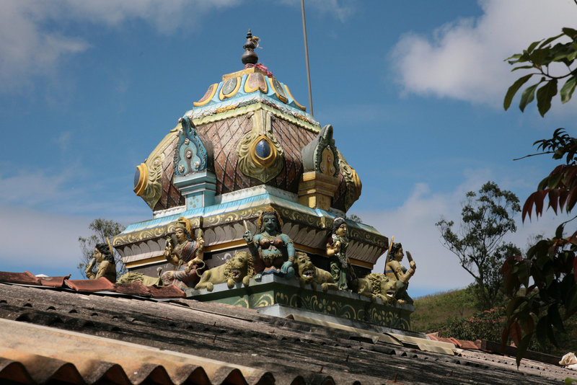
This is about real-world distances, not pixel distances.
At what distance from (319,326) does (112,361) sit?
245 inches

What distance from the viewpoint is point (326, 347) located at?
7109mm

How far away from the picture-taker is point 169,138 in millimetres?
14289

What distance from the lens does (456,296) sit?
4531cm

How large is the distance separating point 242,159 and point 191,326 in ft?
20.8

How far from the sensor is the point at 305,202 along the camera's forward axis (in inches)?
514

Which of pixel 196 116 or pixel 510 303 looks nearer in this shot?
pixel 510 303

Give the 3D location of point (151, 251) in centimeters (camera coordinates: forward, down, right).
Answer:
(1304, 97, -227)

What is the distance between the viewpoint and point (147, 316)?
6.74m

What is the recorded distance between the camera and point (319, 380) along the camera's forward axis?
4215 millimetres

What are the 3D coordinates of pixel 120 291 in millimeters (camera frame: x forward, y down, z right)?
(9086, 1141, -1937)

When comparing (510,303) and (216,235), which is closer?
(510,303)

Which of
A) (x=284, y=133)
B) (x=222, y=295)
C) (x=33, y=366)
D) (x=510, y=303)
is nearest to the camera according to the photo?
(x=33, y=366)

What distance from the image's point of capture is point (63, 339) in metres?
4.24

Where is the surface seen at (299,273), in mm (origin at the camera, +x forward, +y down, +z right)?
(11359, 1167, 161)

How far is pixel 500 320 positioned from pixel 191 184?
23234 millimetres

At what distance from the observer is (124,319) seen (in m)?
6.04

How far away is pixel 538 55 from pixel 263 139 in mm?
8824

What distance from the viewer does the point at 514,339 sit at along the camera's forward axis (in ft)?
15.8

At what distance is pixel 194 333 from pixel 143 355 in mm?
2051

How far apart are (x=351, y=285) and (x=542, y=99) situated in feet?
28.1

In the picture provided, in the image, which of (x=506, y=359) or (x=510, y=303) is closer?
(x=510, y=303)

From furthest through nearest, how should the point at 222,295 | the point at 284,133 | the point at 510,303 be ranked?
the point at 284,133 → the point at 222,295 → the point at 510,303
